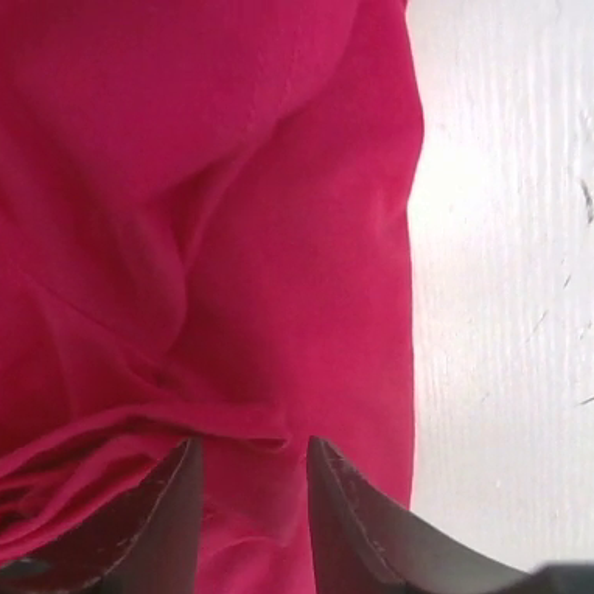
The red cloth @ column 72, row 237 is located 6.6 cm from the end effector's fingertips.
